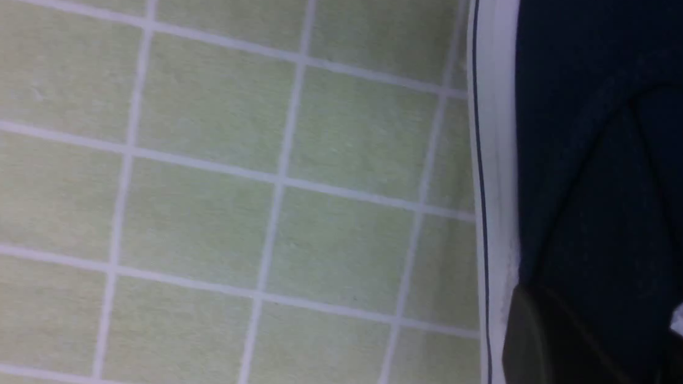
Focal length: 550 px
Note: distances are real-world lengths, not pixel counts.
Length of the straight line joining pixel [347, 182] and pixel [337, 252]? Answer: 2.4 cm.
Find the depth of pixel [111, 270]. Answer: 18.2 cm.
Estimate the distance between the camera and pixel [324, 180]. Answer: 18.5 cm.
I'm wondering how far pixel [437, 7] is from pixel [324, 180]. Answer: 6.7 cm.
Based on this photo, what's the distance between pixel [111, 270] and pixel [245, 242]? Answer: 4.4 cm.
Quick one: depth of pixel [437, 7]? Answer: 18.1 cm.
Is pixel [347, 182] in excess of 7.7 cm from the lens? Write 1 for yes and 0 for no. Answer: 1
